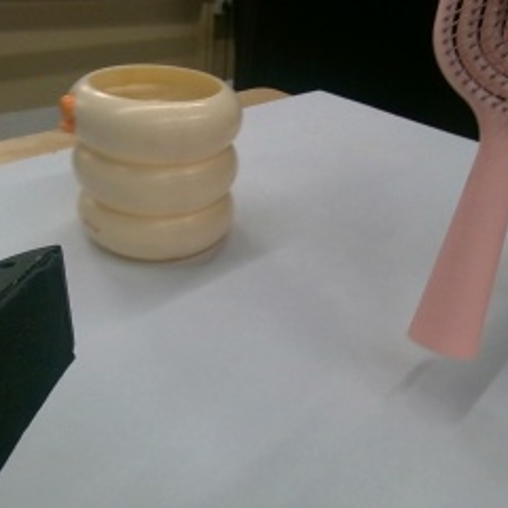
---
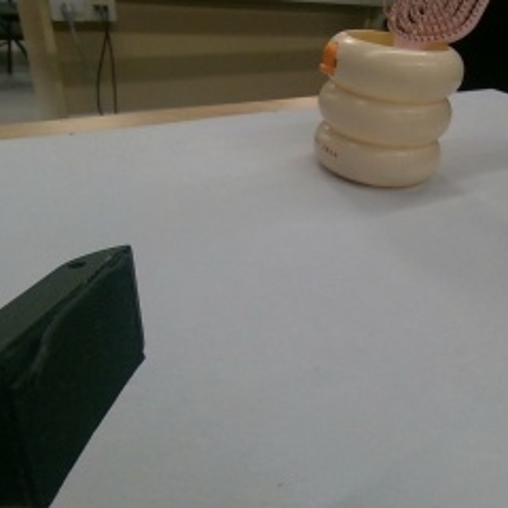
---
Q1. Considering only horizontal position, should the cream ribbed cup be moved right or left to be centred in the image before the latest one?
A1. right

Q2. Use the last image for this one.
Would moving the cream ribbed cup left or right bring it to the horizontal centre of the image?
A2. left

